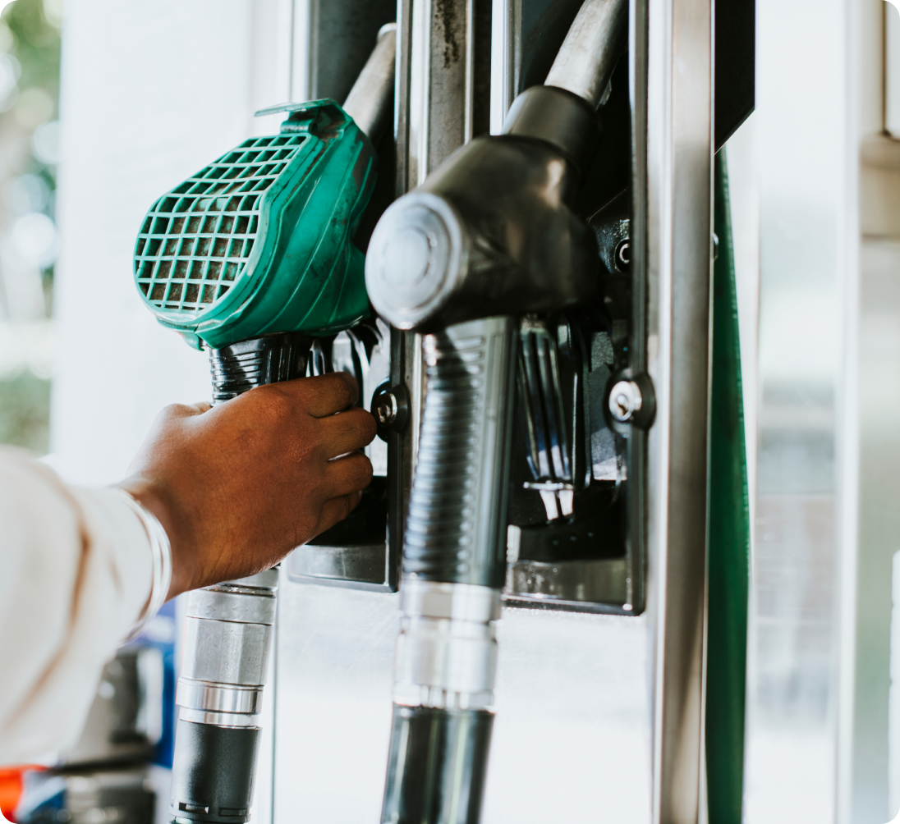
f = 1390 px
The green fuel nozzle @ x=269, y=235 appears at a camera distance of six hundred eighty-eight millimetres.
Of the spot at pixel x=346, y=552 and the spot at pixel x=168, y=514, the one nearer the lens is the spot at pixel x=168, y=514.
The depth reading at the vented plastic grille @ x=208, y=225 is seven hundred seven millimetres.
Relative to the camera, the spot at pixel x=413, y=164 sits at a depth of seven hundred seventy-five millimetres.
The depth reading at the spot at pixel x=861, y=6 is six hundred fifty-four millimetres.
